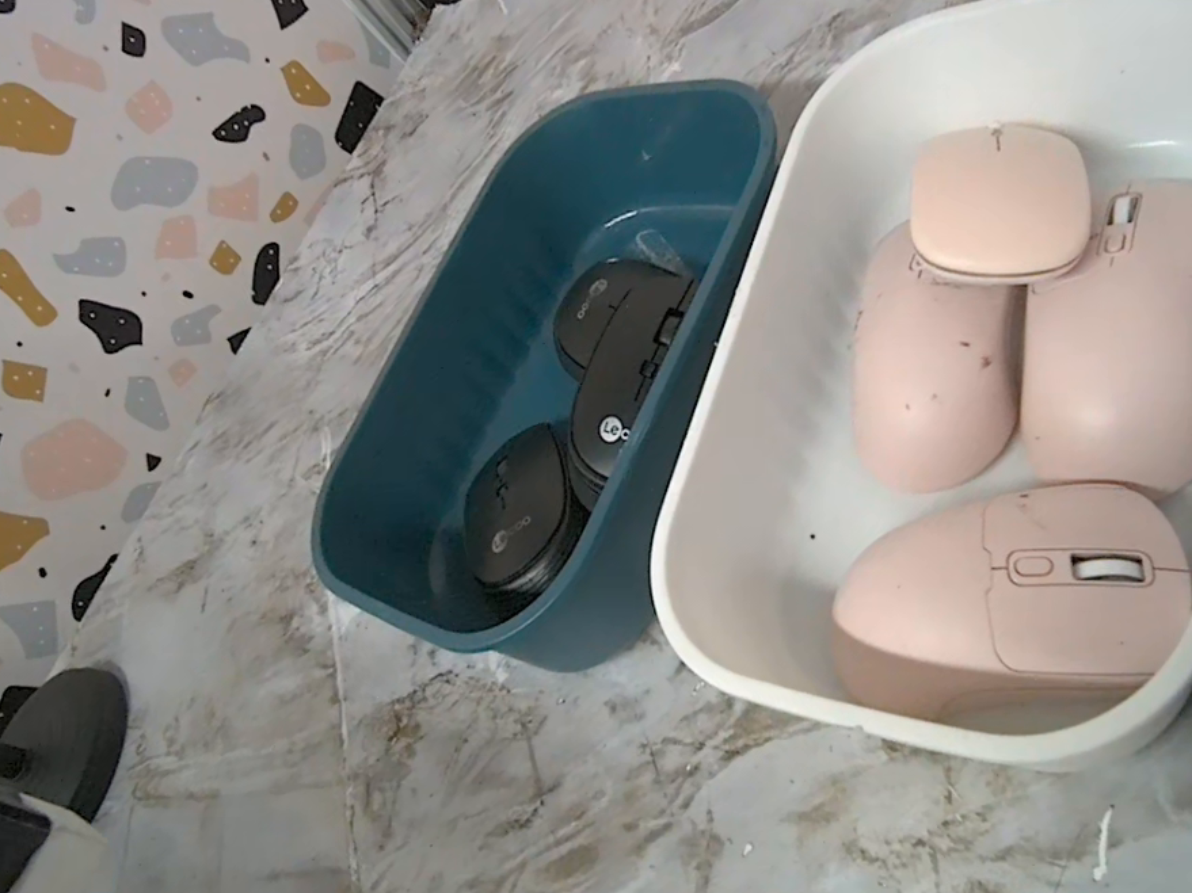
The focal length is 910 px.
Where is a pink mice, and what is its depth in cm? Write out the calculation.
Position in the image: (1023, 599)
Opposite edges: (994, 497), (1024, 703)
Apparent size = √((1024 - 994)² + (703 - 497)²) = 208 px
Physical size ≈ 5.7 cm
Depth = focal length × physical size / apparent size = 910 × 5.7 / 208 = 24.9 cm
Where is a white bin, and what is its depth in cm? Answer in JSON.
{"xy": [1149, 63], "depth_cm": 30.9}
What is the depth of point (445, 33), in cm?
68.8
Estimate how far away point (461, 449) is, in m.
0.44
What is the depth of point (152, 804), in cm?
47.8
